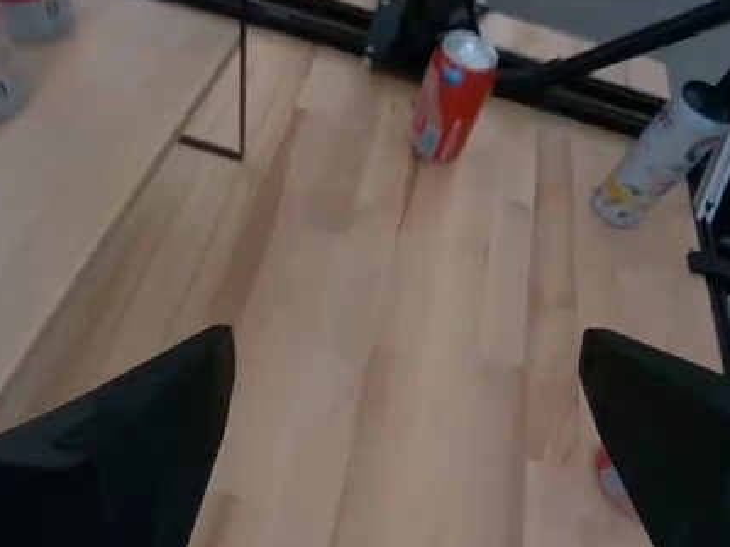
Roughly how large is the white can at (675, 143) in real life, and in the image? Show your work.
Physical size ≈ 15.6 cm
Opposite edges: (610, 222), (717, 94)
Apparent size = √((717 - 610)² + (222 - 94)²) = 167 px
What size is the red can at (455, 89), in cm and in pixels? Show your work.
Physical size ≈ 13.0 cm
Opposite edges: (429, 159), (476, 34)
Apparent size = √((476 - 429)² + (159 - 34)²) = 134 px
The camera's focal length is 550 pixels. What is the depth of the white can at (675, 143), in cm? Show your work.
Depth = focal length × physical size / apparent size = 550 × 15.6 / 167 = 51.4 cm
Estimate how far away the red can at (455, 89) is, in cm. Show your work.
Depth = focal length × physical size / apparent size = 550 × 13.0 / 134 = 53.4 cm
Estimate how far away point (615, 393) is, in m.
0.095
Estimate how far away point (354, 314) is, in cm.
47.6
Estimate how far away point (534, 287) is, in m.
0.529
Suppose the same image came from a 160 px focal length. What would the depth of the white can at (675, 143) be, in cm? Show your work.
Depth = focal length × physical size / apparent size = 160 × 15.6 / 167 = 14.9 cm
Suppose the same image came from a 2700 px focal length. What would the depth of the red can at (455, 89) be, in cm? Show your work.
Depth = focal length × physical size / apparent size = 2700 × 13.0 / 134 = 261.9 cm
